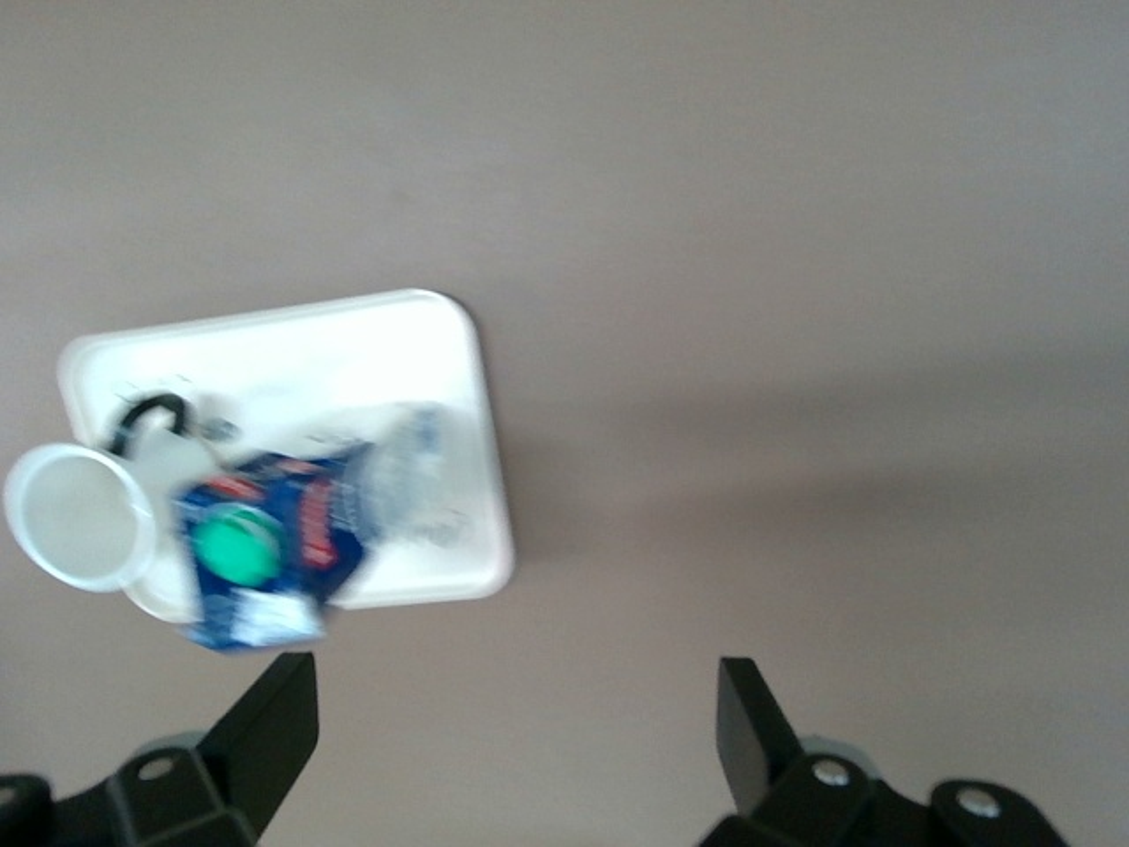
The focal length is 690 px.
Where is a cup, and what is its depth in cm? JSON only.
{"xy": [89, 510], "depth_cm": 46.2}
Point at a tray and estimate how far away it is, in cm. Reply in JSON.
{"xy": [260, 374], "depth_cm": 48.6}
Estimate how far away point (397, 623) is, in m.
0.524
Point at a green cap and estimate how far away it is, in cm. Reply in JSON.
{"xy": [237, 542], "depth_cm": 28.9}
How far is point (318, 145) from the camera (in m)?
0.450
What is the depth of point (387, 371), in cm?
47.2
